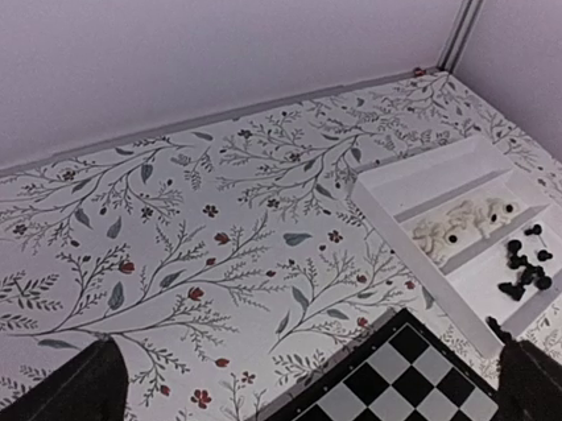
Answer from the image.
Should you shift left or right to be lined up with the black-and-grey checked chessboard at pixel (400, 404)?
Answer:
right
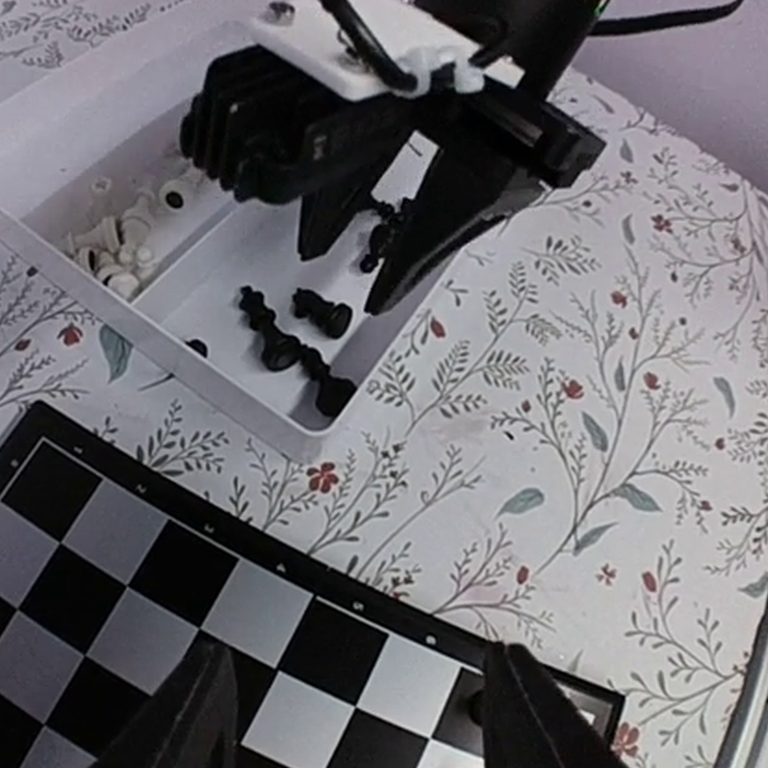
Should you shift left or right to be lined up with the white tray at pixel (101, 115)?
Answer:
left
